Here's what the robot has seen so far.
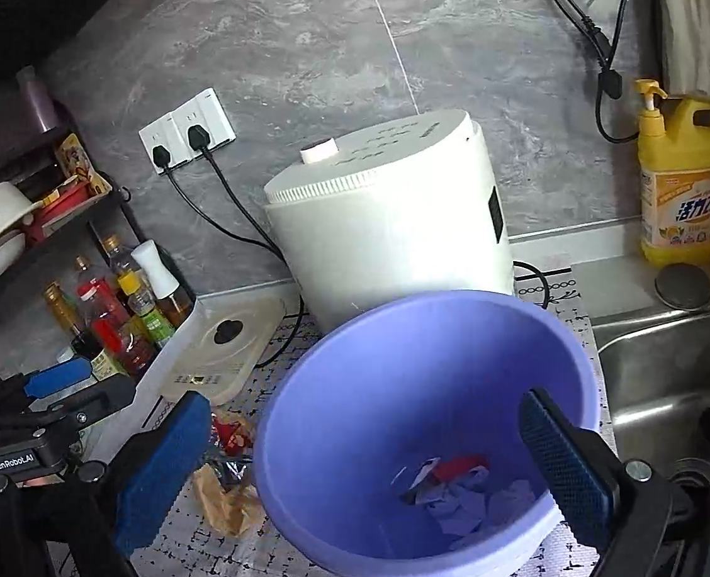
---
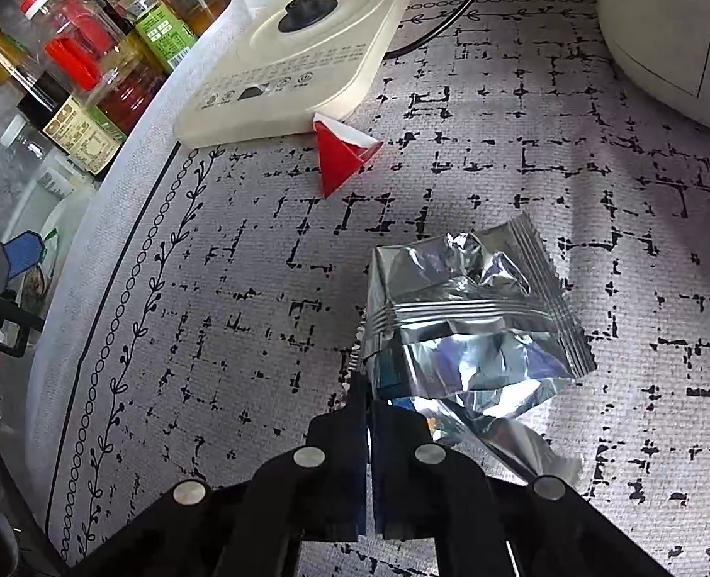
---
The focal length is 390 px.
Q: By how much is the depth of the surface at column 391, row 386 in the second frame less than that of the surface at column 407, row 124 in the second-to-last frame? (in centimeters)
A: 25.8 centimeters
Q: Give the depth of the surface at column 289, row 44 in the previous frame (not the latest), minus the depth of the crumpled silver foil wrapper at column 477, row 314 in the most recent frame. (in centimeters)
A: 30.6 centimeters
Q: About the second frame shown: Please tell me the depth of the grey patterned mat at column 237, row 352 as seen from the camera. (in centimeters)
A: 18.7 centimeters
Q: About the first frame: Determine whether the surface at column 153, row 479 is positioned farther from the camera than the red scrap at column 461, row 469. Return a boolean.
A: false
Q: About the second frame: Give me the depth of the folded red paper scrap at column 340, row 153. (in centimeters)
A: 18.3 centimeters
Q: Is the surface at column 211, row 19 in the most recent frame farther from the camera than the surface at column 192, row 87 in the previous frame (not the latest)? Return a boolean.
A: false
